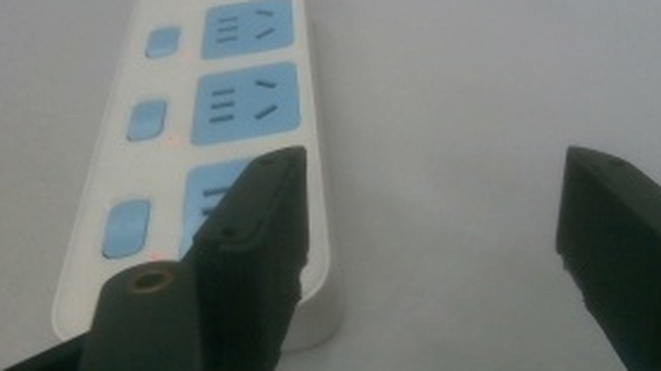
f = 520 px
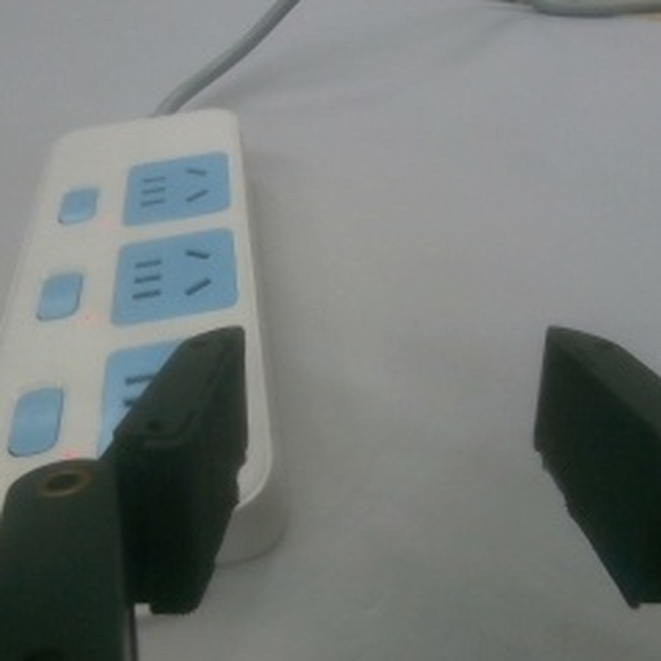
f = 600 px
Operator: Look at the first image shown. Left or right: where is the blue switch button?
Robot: left
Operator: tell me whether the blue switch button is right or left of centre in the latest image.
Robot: left
